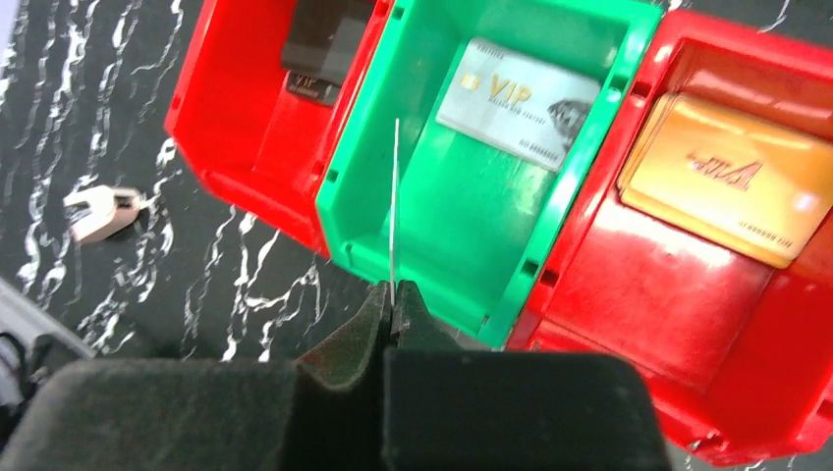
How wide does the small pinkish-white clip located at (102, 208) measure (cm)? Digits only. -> 4.1
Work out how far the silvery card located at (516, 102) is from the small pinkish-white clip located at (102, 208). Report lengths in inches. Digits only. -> 13.7
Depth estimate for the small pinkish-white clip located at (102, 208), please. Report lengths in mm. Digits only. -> 359
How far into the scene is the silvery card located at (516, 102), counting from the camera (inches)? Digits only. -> 10.4
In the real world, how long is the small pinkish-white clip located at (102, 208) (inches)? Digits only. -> 2.8
